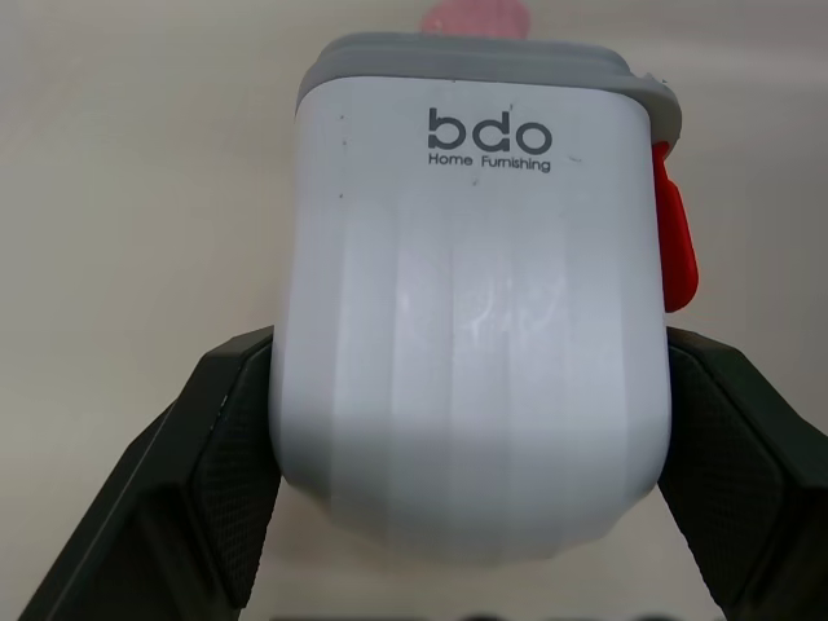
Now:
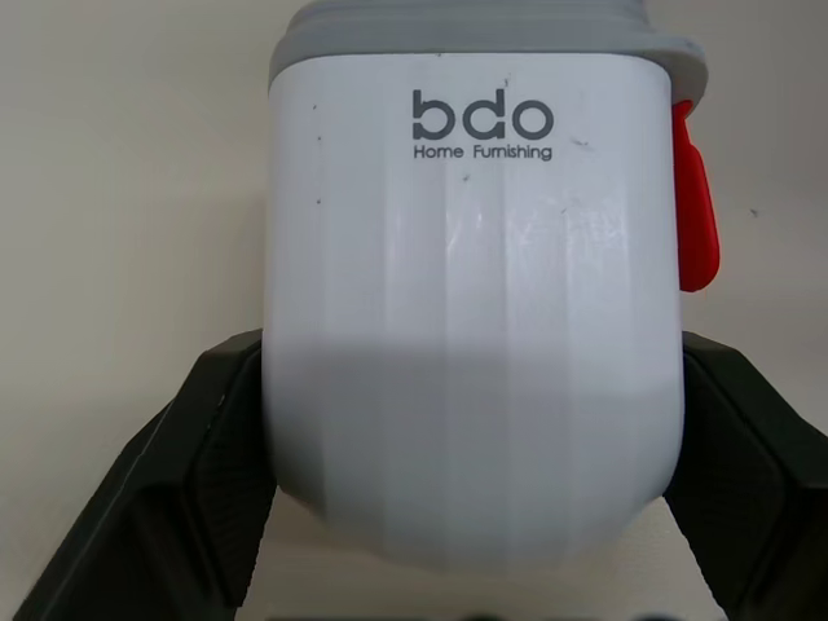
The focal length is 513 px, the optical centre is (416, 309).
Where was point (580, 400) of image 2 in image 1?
out of view
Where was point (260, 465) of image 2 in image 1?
on the gripper
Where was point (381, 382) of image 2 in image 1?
out of view
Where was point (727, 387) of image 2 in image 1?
on the gripper
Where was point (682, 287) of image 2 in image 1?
on the gripper
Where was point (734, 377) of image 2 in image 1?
on the gripper
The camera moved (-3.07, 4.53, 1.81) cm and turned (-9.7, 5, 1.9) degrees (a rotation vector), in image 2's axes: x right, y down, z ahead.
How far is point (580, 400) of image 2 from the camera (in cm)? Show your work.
In image 1: out of view, so can't triangulate
Estimated depth ≈ 6.3 cm
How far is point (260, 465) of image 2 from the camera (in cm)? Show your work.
In image 1: it moves with the camera, so can't triangulate
Estimated depth ≈ 7.8 cm
